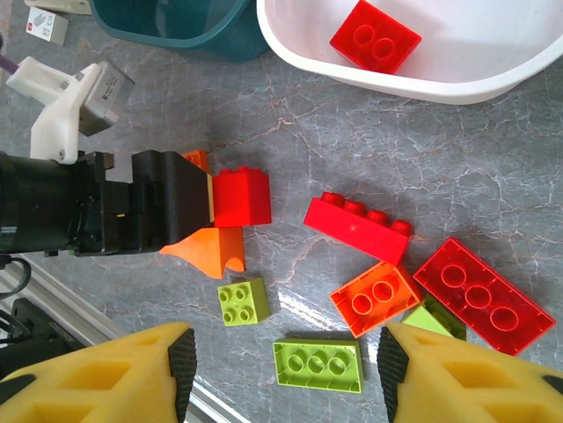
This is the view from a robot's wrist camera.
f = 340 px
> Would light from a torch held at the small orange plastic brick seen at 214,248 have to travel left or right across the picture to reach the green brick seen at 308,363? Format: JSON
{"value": "right"}
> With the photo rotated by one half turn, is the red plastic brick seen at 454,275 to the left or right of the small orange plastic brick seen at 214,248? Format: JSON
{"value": "left"}
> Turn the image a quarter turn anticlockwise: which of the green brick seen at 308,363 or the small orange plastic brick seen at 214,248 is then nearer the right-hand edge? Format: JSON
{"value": "the green brick"}
